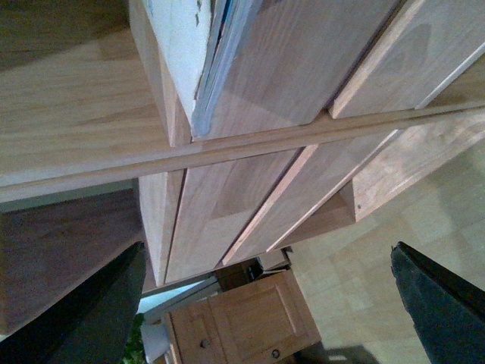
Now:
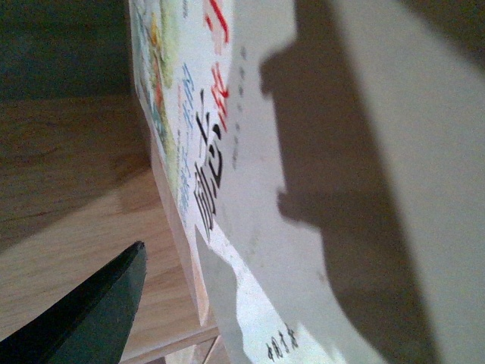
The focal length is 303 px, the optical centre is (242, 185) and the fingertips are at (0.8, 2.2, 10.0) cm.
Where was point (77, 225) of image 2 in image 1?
[61, 64]
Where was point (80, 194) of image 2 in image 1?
[61, 40]
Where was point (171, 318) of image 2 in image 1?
[143, 139]
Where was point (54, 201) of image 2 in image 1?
[36, 42]
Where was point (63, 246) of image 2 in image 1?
[49, 78]
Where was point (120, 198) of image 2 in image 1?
[100, 48]
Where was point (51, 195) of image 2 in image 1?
[33, 37]
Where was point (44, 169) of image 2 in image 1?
[23, 15]
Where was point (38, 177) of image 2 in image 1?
[17, 20]
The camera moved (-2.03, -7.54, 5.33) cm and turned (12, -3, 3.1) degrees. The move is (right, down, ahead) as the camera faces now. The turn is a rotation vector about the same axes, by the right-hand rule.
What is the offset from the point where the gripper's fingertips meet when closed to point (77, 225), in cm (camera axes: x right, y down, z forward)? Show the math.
Match in image 1: (61, 64)
Lens distortion: small
Without the rotation = (61, 64) rotated by (-12, 3, -3.1) degrees = (87, 144)
Disparity in y = 144 − 225 = -81 px
Pixels from centre = 144 − 185 = -41 px
Depth = (focal length × move down − pixels from centre × move ahead) ÷ disparity = (303 × (-7.54) − (-41) × 5.33) ÷ (-81) = (-2284.62 − (-218.53)) ÷ (-81) = -2066.09 ÷ (-81) = 25.5 cm
Right of the camera ≈ -14.1 cm
Down from the camera ≈ 3.4 cm
Offset = (right, down, depth) − fingertips = (-14.1, 3.4, 25.5) − (0.8, 2.2, 10.0) = (-14.9, 1.2, 15.5) cm
Is that point where the fingertips would close? no
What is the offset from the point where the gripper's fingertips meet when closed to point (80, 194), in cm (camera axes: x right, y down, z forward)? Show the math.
Match in image 1: (61, 40)
Lens distortion: small
Without the rotation = (61, 40) rotated by (-12, 3, -3.1) degrees = (88, 123)
Disparity in y = 123 − 194 = -71 px
Pixels from centre = 123 − 185 = -62 px
Depth = (focal length × move down − pixels from centre × move ahead) ÷ disparity = (303 × (-7.54) − (-62) × 5.33) ÷ (-71) = (-2284.62 − (-330.46)) ÷ (-71) = -1954.16 ÷ (-71) = 27.5 cm
Right of the camera = (x − centre x) × depth ÷ focal length = (80 − 242) × 27.5 ÷ 303 = -14.7 cm
Down from the camera = (y − centre y) × depth ÷ focal length = (194 − 185) × 27.5 ÷ 303 = 0.8 cm
Offset = (right, down, depth) − fingertips = (-14.7, 0.8, 27.5) − (0.8, 2.2, 10.0) = (-15.5, -1.4, 17.5) cm
Is that point where the fingertips would close? no
